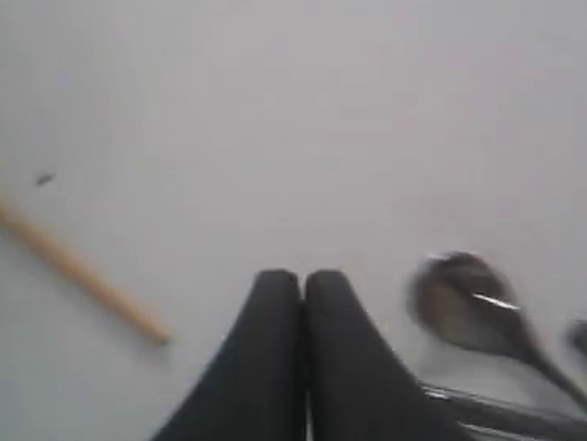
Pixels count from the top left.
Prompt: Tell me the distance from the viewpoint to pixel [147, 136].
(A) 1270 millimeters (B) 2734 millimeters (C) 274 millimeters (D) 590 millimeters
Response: C

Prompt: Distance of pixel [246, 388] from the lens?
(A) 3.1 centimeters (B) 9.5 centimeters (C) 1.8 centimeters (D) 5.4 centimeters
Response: B

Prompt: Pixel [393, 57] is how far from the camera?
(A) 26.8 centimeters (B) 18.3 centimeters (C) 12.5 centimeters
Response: A

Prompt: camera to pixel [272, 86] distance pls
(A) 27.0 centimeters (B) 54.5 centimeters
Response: A

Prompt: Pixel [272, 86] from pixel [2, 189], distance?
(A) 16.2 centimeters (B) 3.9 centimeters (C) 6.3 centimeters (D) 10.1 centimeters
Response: D

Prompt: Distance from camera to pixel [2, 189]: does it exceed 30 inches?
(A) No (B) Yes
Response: A

